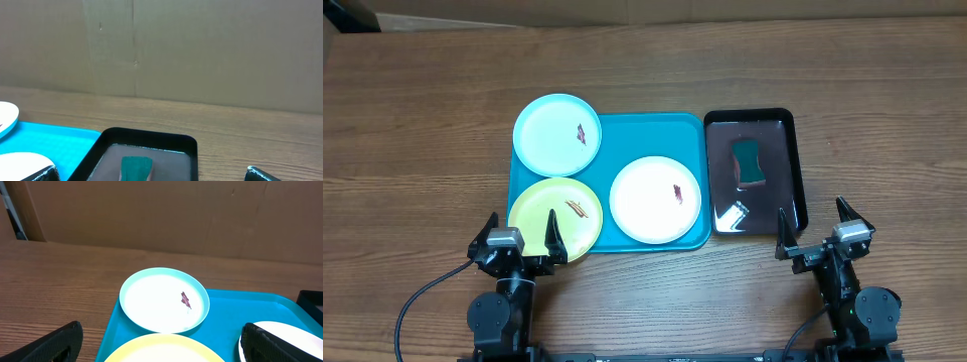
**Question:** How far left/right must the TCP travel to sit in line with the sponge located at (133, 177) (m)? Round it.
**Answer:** 0.03 left

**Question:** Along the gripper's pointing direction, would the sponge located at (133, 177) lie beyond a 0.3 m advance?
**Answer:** no

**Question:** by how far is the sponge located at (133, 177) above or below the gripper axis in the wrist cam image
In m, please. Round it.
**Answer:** 0.15 down

